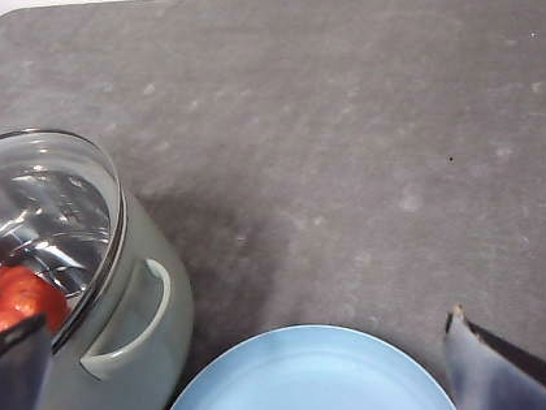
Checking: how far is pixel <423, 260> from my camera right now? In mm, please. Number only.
446
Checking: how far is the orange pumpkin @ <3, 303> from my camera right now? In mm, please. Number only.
379
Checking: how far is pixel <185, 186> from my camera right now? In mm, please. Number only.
575
